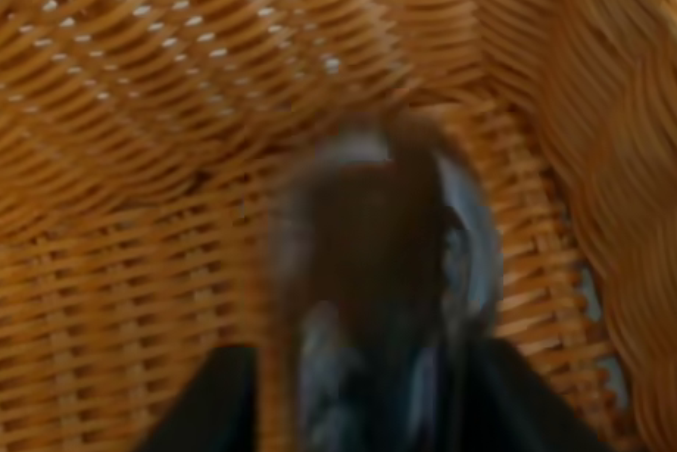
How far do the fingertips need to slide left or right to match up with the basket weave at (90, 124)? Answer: Left by 0.059 metres.
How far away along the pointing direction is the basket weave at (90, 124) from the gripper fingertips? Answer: 0.107 metres.
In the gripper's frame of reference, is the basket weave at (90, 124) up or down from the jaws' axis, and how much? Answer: Up by 0.004 metres.
